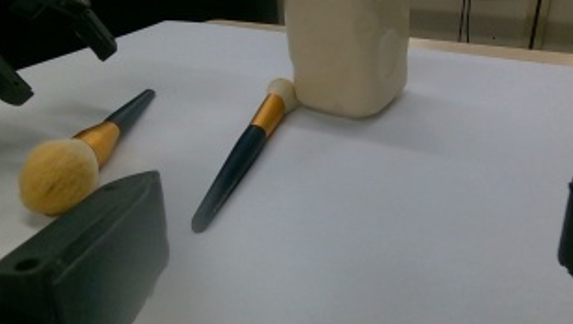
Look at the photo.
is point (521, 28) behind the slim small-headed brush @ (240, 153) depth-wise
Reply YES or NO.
YES

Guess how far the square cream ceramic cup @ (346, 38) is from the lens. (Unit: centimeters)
28.5 cm from the camera.

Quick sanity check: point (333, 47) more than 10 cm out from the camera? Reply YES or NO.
YES

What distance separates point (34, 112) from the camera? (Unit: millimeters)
427 mm from the camera.

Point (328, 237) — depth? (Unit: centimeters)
Its depth is about 22.0 cm.

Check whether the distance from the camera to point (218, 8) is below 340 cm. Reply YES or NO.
YES

